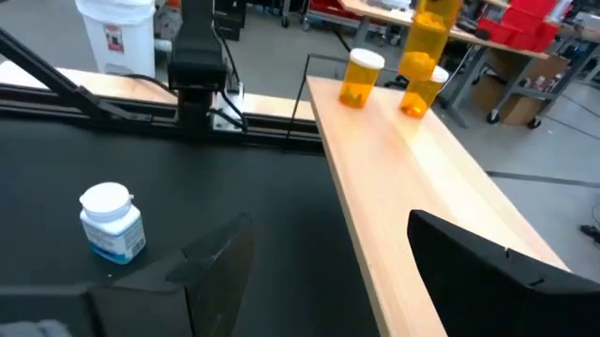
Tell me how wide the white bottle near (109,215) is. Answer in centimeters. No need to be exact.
5
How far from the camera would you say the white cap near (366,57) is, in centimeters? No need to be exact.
38
